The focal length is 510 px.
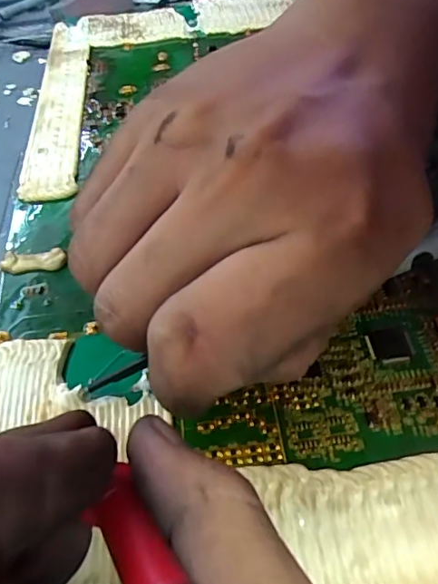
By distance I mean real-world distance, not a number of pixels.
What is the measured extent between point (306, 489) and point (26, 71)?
34.2cm

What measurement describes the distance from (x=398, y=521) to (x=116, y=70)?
243 millimetres

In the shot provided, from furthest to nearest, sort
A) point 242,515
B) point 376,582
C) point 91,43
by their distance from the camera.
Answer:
1. point 91,43
2. point 376,582
3. point 242,515

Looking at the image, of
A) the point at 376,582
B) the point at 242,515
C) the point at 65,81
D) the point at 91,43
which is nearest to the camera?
the point at 242,515

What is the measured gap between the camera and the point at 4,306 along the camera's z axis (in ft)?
0.553

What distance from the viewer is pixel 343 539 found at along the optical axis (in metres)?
0.120

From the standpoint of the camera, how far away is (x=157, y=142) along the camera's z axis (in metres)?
0.112

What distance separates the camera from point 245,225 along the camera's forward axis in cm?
10.2

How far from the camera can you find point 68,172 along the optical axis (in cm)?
20.5

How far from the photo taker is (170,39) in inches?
11.02

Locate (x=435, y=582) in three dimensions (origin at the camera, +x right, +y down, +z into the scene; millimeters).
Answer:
(47, 63, 114)

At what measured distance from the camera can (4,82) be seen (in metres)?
0.343

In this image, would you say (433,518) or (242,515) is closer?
(242,515)

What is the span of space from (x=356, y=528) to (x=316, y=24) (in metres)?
0.133

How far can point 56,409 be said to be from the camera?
141 mm

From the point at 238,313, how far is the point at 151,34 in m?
0.243

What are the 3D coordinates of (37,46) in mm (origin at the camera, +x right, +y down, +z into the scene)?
(-137, -185, 370)

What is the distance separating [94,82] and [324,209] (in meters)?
0.201

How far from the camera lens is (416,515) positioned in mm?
122

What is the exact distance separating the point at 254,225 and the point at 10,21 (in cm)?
40.4

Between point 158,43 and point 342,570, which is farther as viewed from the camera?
point 158,43

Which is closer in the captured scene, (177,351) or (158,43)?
(177,351)

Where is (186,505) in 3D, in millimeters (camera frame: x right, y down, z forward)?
(-5, 36, 86)
